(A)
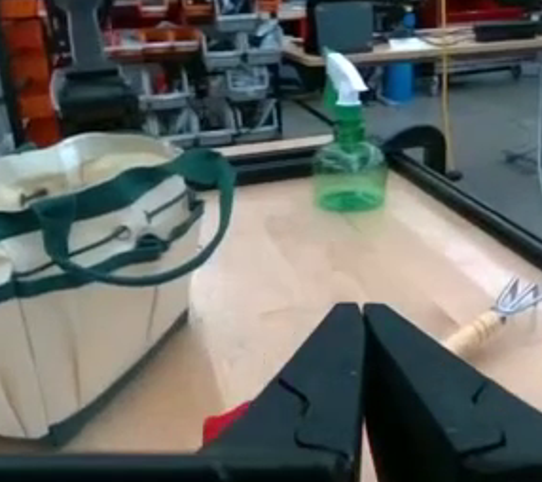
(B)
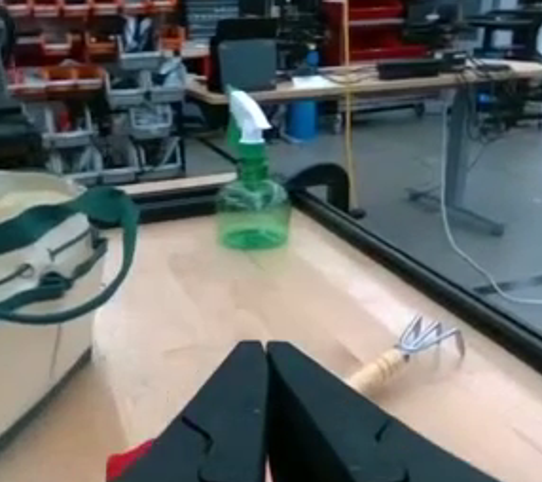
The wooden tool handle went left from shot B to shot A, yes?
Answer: No.
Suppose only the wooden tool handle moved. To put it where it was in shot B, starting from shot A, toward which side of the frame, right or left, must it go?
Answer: Left.
